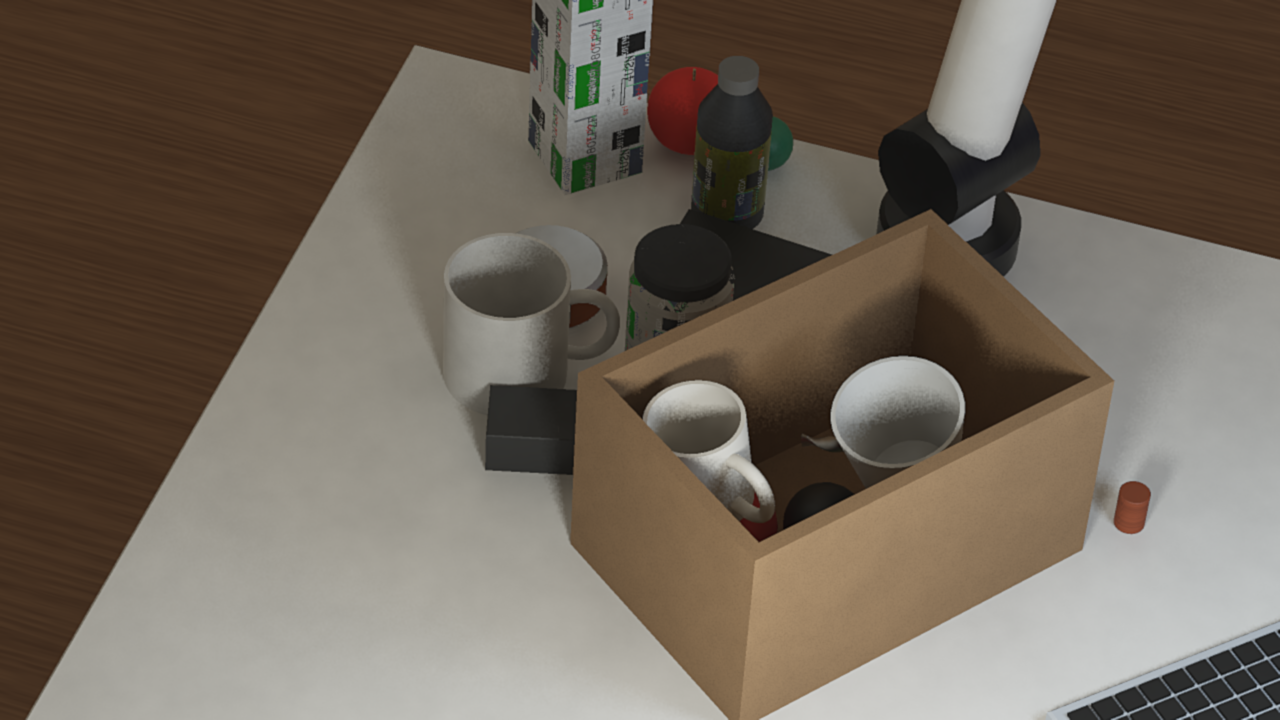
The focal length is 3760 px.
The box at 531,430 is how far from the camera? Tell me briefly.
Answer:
Estimated at 2.66 m.
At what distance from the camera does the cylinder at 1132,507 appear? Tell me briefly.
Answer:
Approximately 2.64 m.
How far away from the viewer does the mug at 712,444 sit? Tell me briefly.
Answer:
It's about 2.57 m away.
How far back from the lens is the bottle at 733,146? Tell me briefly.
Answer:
It's about 2.80 m away.
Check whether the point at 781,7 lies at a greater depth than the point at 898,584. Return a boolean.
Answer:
True
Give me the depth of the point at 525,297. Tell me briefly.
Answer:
The point at 525,297 sits about 2.75 m away.
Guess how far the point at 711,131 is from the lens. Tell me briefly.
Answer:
Close to 2.80 m.
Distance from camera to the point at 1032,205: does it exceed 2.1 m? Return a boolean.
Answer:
True
